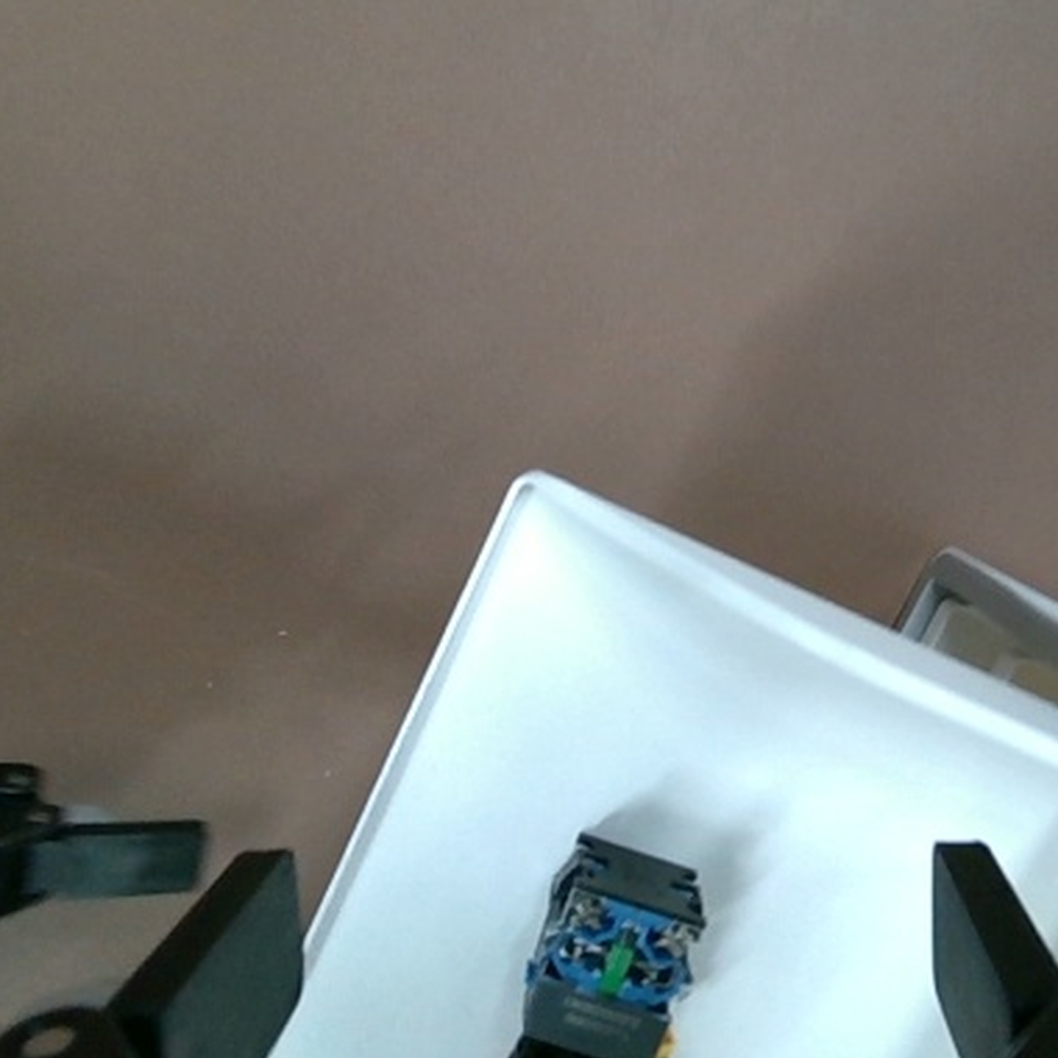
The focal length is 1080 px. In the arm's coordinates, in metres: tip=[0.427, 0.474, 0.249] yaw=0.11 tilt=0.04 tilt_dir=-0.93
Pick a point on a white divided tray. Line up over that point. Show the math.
White divided tray: pixel (633, 689)
Going straight down, the gripper lands at: (627, 656)
Error right in the picture ≈ 0.001 m
Error up in the picture ≈ -0.008 m
Picture right, in the arm's axes = (cos(yaw), sin(yaw)) = (cos(0.11), sin(0.11)) = (0.994, 0.110)
Picture up, in the arm's axes = (-sin(yaw), cos(yaw)) = (-0.110, 0.994)
Move = error right × picture right + error up × picture up = 0.001 × (0.994, 0.110) + (-0.008) × (-0.110, 0.994) = (0.002, -0.008) m
Target = tip + move = (0.427, 0.474) + (0.002, -0.008) = (0.429, 0.466) m
Distance to move = √(0.002² + (-0.008)²) = 0.008 m
Already lined up (within 0.02 m)? 0.008 < 0.02, so yes
